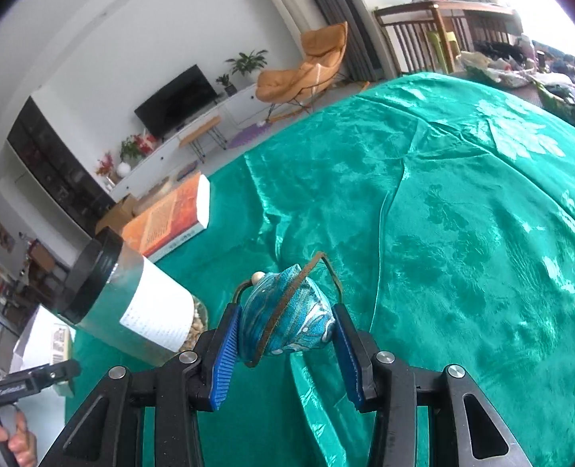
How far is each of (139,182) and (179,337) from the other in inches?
114.95

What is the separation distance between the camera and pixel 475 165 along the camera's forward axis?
175 mm

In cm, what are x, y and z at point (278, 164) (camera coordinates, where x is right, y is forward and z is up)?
(-1.2, 33.6, 9.7)

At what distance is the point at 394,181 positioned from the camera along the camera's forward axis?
0.21 m

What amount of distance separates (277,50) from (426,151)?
8.686ft

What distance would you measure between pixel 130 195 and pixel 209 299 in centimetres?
291.4

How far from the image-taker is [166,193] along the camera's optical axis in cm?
230.8

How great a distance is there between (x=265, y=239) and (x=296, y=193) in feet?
0.21

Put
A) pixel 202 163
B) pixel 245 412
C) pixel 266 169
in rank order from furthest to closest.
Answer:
pixel 202 163
pixel 266 169
pixel 245 412

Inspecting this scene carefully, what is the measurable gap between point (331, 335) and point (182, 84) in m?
2.81

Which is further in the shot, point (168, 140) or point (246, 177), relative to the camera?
point (168, 140)

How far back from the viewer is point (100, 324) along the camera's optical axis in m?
0.12

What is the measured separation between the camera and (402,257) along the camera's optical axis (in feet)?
0.52

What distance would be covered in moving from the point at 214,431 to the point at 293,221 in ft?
0.64

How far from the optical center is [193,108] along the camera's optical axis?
2288 millimetres

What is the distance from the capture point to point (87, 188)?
2339 mm

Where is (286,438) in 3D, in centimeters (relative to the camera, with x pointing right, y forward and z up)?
(0.0, 10.7, -11.9)

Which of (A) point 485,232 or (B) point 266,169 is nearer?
(A) point 485,232

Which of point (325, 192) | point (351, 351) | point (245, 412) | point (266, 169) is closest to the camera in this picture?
point (351, 351)

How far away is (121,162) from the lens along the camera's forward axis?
237.4 centimetres

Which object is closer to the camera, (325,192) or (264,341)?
(264,341)

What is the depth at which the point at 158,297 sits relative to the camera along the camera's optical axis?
0.16 metres

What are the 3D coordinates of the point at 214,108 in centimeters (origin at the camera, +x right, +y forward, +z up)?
(-74.9, 224.6, 130.0)
